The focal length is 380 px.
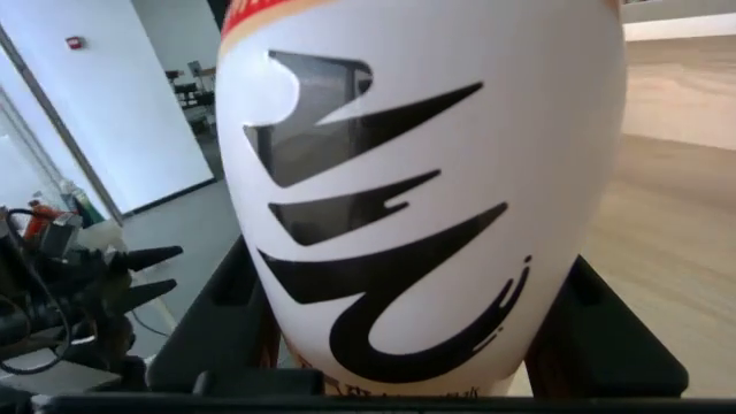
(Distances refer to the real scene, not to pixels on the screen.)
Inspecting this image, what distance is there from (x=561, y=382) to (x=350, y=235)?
5.5cm

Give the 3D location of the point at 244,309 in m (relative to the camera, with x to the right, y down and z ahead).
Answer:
(-0.025, 0.021, 0.078)

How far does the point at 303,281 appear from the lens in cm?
6.6

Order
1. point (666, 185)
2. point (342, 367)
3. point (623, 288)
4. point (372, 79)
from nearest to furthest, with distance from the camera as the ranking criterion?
point (372, 79) → point (342, 367) → point (623, 288) → point (666, 185)

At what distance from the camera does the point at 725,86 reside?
0.420 m

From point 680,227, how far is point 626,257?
63 millimetres

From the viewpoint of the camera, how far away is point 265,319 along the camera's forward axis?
0.261ft

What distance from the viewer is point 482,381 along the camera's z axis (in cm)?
7.8

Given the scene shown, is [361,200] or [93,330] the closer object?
[361,200]

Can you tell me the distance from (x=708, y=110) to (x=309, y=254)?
1.925 feet

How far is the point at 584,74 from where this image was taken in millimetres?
51

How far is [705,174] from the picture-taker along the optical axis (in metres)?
0.389

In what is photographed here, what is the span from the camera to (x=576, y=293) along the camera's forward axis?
8.4 cm

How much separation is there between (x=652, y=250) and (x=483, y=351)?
1.123 ft

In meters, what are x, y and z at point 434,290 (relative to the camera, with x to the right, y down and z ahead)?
(0.012, 0.014, 0.062)

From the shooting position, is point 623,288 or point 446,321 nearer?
point 446,321

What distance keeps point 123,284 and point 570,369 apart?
1.390 feet

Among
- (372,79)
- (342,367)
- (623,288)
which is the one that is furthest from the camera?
(623,288)

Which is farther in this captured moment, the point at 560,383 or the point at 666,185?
the point at 666,185

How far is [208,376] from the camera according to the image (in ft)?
0.203

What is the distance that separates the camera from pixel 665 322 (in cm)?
26.4

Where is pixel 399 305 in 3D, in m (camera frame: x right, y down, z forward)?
(0.006, 0.016, 0.064)

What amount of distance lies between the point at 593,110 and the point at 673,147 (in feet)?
1.727
